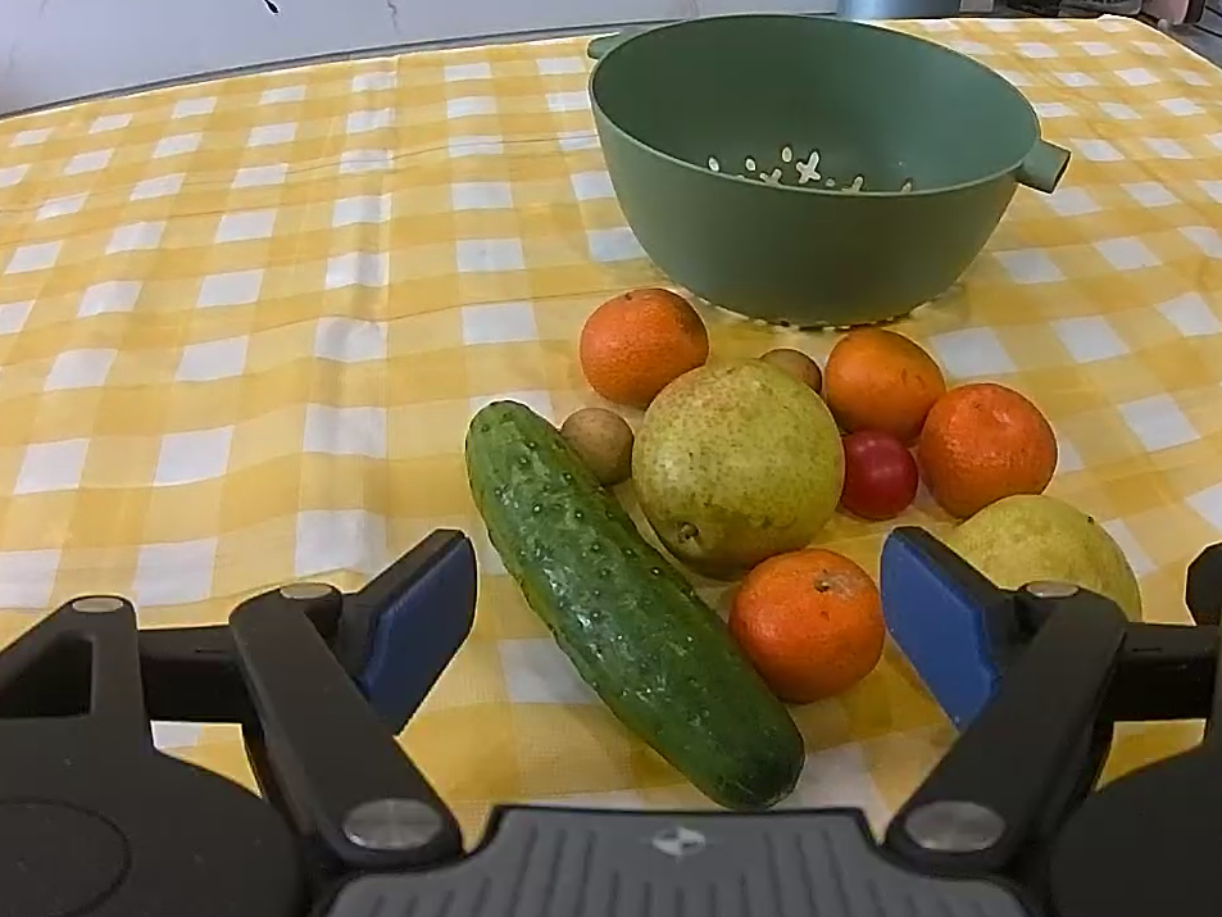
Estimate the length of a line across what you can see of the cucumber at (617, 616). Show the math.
Physical size ≈ 3.8 cm
Opposite edges: (568, 658), (676, 567)
Size in the image = √((676 − 568)² + (658 − 567)²) = 141 px
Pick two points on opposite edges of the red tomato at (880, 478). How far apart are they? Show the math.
Physical size ≈ 3.0 cm
Opposite edges: (879, 521), (882, 432)
Size in the image = √((882 − 879)² + (521 − 432)²) = 89 px
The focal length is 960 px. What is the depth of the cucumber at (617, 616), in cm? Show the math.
Depth = focal length × physical size / size in the image = 960 × 3.8 / 141 = 25.9 cm
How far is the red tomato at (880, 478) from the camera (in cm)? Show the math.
Depth = focal length × physical size / size in the image = 960 × 3.0 / 89 = 32.4 cm
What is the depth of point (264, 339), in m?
0.380
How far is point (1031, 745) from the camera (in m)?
0.070
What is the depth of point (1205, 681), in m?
0.088
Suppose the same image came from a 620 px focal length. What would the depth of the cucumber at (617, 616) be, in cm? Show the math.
Depth = focal length × physical size / size in the image = 620 × 3.8 / 141 = 16.7 cm
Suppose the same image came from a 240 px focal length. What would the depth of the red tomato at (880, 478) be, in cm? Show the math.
Depth = focal length × physical size / size in the image = 240 × 3.0 / 89 = 8.1 cm
